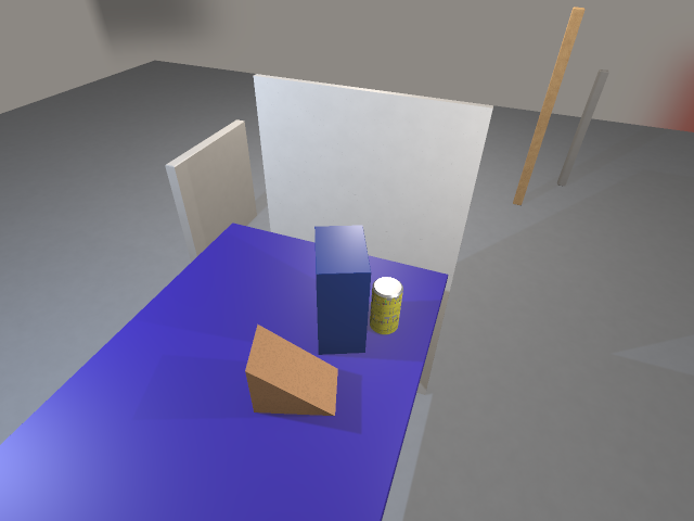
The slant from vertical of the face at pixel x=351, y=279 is 0 degrees.
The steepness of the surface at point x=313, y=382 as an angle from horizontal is 40 degrees.
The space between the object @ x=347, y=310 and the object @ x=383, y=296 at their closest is 1.8 cm.
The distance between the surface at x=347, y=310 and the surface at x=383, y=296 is 9.3 cm.
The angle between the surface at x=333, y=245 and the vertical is 90 degrees.
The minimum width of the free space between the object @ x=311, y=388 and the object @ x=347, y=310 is 3.4 cm.
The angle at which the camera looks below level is 39 degrees.
